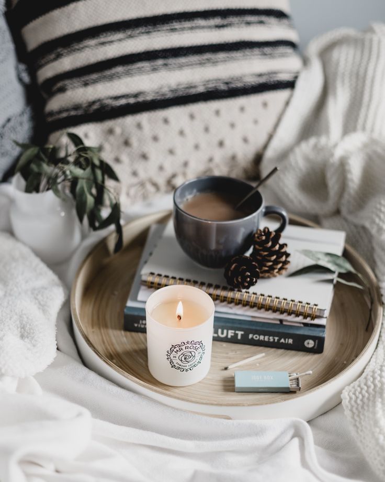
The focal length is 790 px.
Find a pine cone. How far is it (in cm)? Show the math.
Location: (270, 253)
Edges: (263, 228), (276, 275)
Size in the image = sqrt((276 - 263)^2 + (275 - 228)^2) = 49 px
Real size: about 5.9 cm
Distance from the camera = focal length * real size / size in the image = 790 * 5.9 / 49 = 95.1 cm
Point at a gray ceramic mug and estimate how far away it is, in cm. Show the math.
Location: (219, 233)
Edges: (176, 232), (282, 208)
Size in the image = sqrt((282 - 176)^2 + (232 - 208)^2) = 109 px
Real size: about 13.1 cm
Distance from the camera = focal length * real size / size in the image = 790 * 13.1 / 109 = 94.9 cm
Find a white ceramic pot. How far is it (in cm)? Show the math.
Location: (44, 223)
Edges: (12, 182), (70, 253)
Size in the image = sqrt((70 - 12)^2 + (253 - 182)^2) = 92 px
Real size: about 11.9 cm
Distance from the camera = focal length * real size / size in the image = 790 * 11.9 / 92 = 102.2 cm
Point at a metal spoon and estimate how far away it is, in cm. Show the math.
Location: (258, 186)
Edges: (235, 208), (278, 167)
Size in the image = sqrt((278 - 235)^2 + (208 - 167)^2) = 59 px
Real size: about 7.0 cm
Distance from the camera = focal length * real size / size in the image = 790 * 7.0 / 59 = 93.7 cm
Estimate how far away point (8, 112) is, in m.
1.114
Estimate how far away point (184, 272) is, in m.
0.979
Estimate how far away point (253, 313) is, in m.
0.927
